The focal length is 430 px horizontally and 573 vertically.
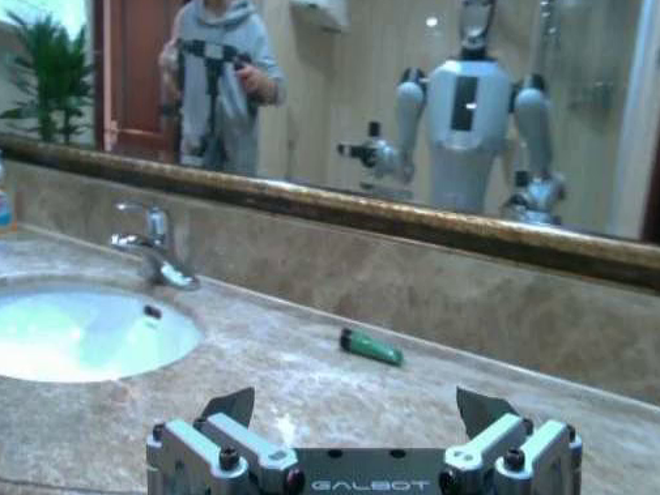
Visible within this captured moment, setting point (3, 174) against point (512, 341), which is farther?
point (3, 174)

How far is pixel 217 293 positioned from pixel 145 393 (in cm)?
35.7

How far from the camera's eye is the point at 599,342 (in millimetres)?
635

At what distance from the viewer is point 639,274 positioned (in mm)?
603

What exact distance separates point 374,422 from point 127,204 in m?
0.762

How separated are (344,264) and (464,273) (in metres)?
0.216

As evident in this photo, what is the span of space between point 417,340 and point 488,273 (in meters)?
0.148

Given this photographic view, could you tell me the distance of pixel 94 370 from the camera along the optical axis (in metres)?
0.606

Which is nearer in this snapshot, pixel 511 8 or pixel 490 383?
pixel 490 383

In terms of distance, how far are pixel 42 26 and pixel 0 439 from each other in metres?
1.266

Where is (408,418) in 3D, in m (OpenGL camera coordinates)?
(0.098, -0.161, -0.527)

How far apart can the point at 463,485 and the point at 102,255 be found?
3.452ft

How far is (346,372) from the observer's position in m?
0.616

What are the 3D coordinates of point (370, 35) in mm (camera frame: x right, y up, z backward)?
(296, 1155, -3135)

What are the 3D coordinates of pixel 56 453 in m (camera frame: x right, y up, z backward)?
(-0.264, -0.150, -0.408)

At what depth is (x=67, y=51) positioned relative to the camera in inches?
52.86

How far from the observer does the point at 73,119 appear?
54.00 inches

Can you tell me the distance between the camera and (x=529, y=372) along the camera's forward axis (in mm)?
674

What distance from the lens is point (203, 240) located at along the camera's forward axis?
36.41 inches

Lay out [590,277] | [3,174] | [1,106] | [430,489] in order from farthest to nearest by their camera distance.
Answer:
[1,106] → [3,174] → [590,277] → [430,489]

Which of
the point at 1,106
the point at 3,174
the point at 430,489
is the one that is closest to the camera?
the point at 430,489

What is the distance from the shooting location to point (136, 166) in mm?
978

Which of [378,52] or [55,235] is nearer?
[55,235]
